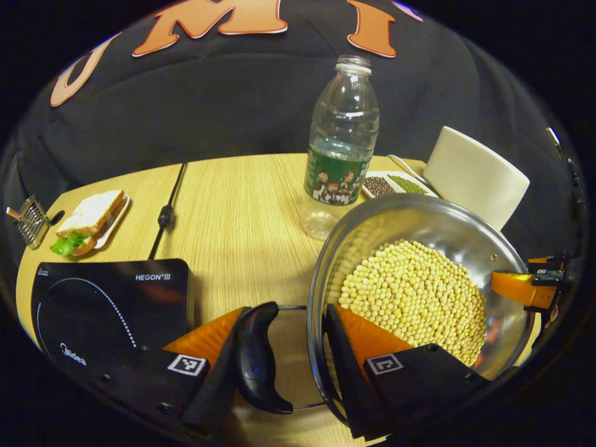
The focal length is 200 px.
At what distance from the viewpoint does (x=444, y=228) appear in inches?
7.78

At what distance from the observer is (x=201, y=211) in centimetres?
27.4

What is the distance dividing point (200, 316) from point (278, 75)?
0.45 m

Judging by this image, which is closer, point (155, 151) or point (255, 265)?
point (255, 265)

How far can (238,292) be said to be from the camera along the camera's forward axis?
0.18 meters

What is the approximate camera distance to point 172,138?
0.35 metres

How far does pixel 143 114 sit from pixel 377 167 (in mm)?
566

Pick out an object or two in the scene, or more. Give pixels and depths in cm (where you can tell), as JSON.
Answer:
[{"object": "flat black induction cooktop", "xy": [110, 304]}, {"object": "shiny round stainless-steel pot", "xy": [415, 261], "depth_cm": 20.2}, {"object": "clear plastic water bottle", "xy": [342, 143]}, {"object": "light wooden table", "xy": [241, 211], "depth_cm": 28.1}]

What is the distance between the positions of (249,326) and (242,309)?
0.03 metres

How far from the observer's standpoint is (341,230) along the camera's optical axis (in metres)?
0.15

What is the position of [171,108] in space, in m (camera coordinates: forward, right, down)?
(0.292, -0.267, -0.283)

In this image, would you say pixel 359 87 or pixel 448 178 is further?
pixel 448 178

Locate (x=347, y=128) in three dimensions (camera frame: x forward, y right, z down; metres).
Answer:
(0.162, 0.048, -0.100)

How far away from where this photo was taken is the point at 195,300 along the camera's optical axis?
0.558 ft

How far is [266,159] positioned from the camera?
0.42m

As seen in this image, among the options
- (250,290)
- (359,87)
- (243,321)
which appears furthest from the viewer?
(250,290)

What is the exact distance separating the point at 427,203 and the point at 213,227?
268 millimetres

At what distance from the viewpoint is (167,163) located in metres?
0.40
